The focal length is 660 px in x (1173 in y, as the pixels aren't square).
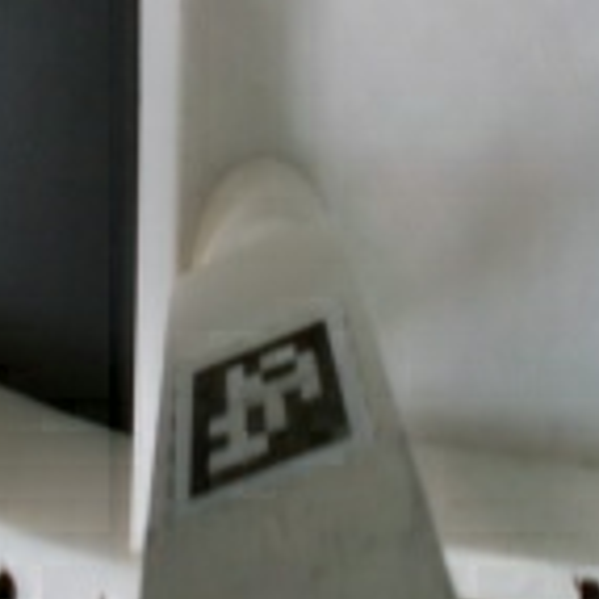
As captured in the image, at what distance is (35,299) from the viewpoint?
0.15 metres

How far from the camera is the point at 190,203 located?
14.3cm

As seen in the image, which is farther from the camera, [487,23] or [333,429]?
[487,23]

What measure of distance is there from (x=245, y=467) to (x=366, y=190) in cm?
7.6

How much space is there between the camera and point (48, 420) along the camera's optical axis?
0.495ft

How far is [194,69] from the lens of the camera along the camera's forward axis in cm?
13.8

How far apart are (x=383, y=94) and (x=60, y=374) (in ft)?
0.27

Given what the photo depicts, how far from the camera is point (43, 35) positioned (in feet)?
0.45

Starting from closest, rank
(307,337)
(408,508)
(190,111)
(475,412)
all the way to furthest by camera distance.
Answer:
(408,508), (307,337), (190,111), (475,412)

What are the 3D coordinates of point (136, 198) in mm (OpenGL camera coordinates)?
(-37, 13, -146)

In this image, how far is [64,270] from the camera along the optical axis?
0.15 meters

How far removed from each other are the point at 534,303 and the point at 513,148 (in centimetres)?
2.2

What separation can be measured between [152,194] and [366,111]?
0.167 ft

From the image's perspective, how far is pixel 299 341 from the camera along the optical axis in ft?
0.31

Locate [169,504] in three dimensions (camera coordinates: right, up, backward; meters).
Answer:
(-0.015, -0.014, -0.078)

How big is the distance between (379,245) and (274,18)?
3.7 centimetres

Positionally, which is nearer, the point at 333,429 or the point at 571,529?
the point at 333,429

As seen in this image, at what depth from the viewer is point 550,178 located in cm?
15.1

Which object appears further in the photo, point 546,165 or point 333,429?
point 546,165

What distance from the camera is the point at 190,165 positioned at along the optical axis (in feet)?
0.47

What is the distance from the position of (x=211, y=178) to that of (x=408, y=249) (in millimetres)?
45

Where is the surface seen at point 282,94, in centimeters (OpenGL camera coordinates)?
(-0.4, 2.5, -14.1)

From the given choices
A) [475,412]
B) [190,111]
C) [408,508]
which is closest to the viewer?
[408,508]
